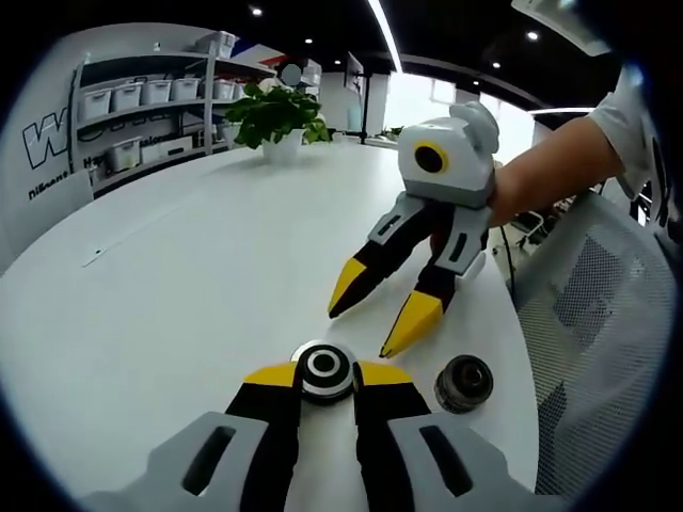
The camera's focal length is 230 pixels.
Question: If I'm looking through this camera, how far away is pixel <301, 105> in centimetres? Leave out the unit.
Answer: 61.8

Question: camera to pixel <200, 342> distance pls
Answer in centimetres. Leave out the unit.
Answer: 14.4

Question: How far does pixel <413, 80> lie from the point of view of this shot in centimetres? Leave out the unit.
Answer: 380.1

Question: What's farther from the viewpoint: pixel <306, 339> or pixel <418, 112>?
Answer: pixel <418, 112>

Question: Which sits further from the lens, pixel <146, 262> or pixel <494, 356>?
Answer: pixel <146, 262>

